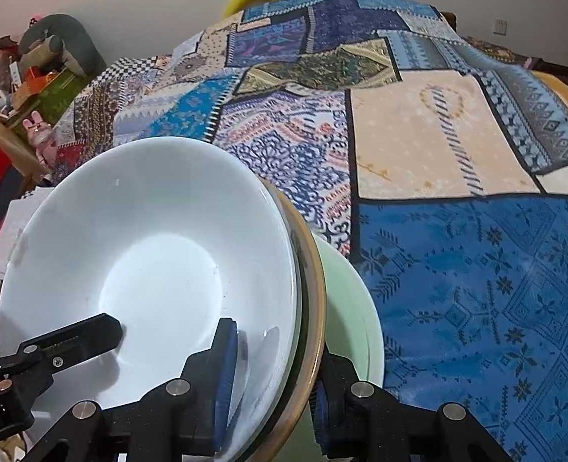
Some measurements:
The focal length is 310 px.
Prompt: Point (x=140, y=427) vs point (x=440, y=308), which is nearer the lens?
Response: point (x=140, y=427)

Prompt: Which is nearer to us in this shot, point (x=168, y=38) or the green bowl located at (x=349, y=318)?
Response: green bowl located at (x=349, y=318)

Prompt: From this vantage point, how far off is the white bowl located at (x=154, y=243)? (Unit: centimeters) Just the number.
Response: 14.9

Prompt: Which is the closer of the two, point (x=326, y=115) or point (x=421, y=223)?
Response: point (x=421, y=223)

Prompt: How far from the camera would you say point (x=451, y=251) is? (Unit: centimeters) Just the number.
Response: 19.0

